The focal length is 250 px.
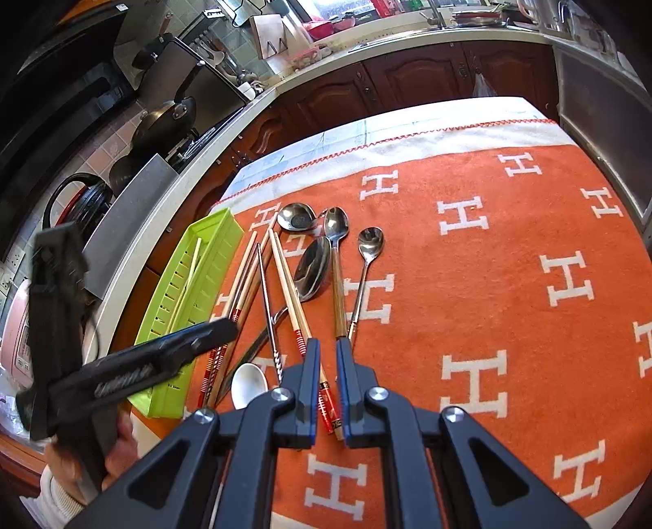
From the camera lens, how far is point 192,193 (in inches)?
19.47

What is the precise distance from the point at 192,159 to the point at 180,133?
20.3 centimetres

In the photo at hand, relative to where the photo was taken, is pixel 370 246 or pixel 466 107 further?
pixel 466 107

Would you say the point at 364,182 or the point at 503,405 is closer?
the point at 503,405

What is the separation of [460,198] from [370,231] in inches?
3.87

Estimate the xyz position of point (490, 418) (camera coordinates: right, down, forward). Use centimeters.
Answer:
(10.2, 8.5, 11.3)

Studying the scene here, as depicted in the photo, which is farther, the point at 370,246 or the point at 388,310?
the point at 370,246

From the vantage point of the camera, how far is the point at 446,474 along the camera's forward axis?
0.165 feet

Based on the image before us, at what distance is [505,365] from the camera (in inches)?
4.94

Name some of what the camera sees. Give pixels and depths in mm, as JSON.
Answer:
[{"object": "green tray", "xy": [200, 277], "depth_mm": 280}, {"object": "orange cloth", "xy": [509, 285], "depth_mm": 149}, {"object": "wood-handled spoon", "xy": [336, 261], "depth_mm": 227}, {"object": "small teaspoon", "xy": [367, 261], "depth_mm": 220}]

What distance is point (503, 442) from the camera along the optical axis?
99 mm

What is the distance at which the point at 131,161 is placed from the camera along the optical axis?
570 mm

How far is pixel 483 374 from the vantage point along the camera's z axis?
0.427 feet

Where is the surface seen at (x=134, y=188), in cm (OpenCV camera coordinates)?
(-41.8, -20.2, 39.5)

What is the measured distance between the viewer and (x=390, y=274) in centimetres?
20.5

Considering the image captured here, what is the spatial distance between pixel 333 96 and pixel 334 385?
0.96 meters

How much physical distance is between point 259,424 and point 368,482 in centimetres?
11.8

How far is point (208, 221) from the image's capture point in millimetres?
361
